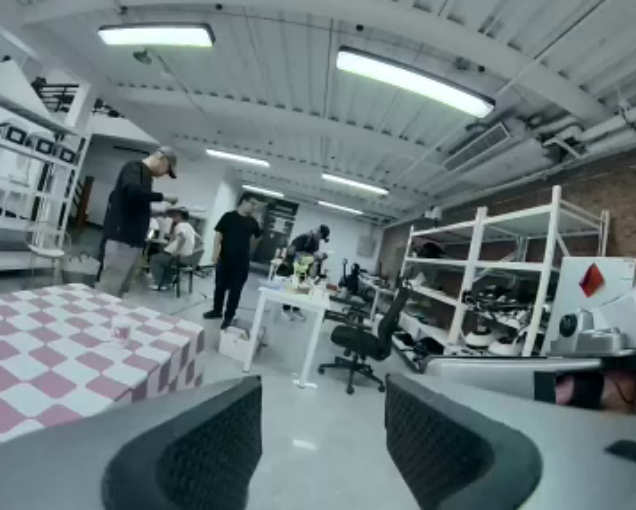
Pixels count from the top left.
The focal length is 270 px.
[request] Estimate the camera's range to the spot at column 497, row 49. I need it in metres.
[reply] The spot at column 497, row 49 sits about 1.359 metres away.
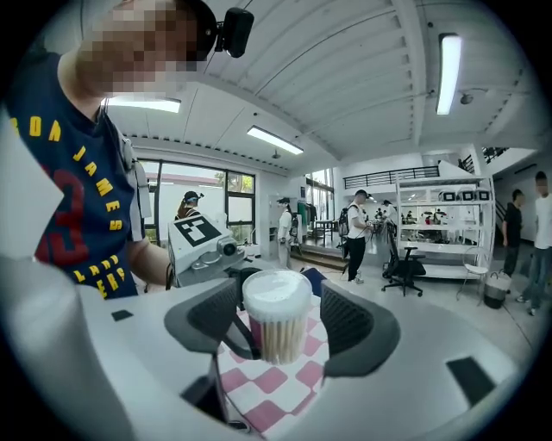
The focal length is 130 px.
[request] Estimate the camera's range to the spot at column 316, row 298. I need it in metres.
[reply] The spot at column 316, row 298 sits about 0.636 metres away.
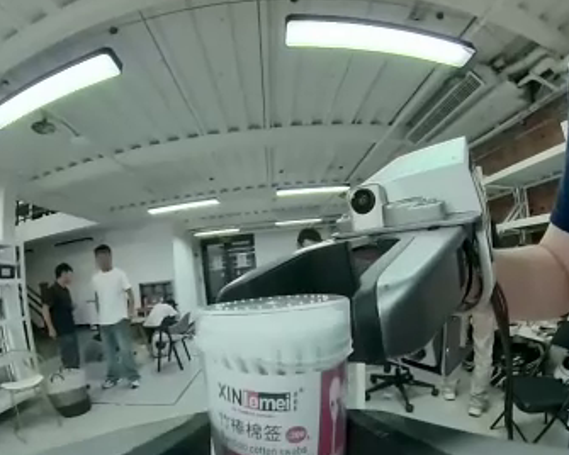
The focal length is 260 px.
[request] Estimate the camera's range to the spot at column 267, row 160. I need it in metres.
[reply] The spot at column 267, row 160 sits about 3.939 metres away.
